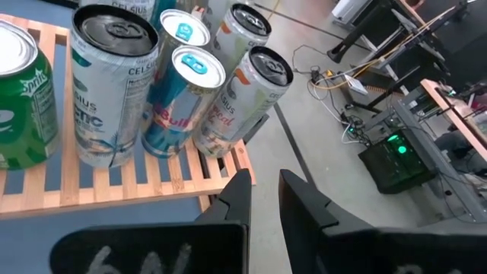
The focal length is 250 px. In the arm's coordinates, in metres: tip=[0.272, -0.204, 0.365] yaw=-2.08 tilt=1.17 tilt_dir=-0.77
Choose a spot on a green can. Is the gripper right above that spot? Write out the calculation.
Green can: at (29, 135)
Where the gripper would land: below the image
Offset right in the image ≈ -0.131 m
Offset up in the image ≈ 0.068 m
Image right, in the arm's axes = (cos(yaw), sin(yaw)) = (cos(-2.08), sin(-2.08)) = (-0.487, -0.873)
Image up, in the arm's axes = (-sin(yaw), cos(yaw)) = (0.873, -0.487)
Move = offset right * image right + offset up * image up = -0.131 * (-0.487, -0.873) + 0.068 * (0.873, -0.487) = (0.123, 0.081) m
New position = tip + move = (0.272, -0.204) + (0.123, 0.081) = (0.395, -0.123) m
Distance to move = sqrt(0.123^2 + 0.081^2) = 0.147 m
Lined up (within 0.02 m)? 0.147 >= 0.02, so no
